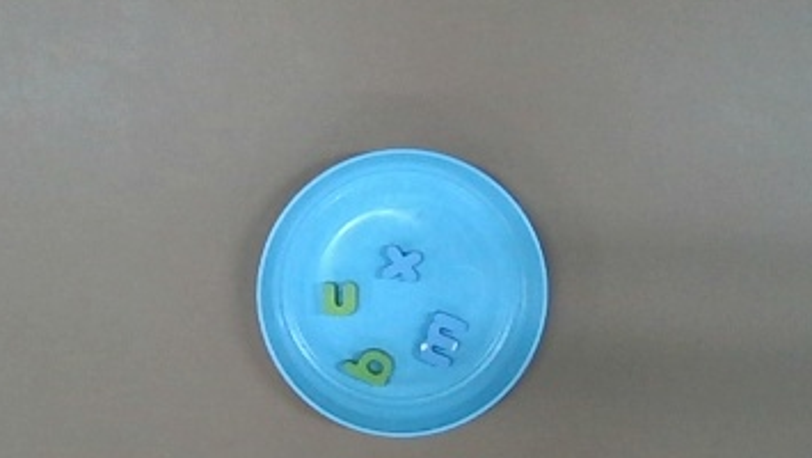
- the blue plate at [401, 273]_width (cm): 20.0
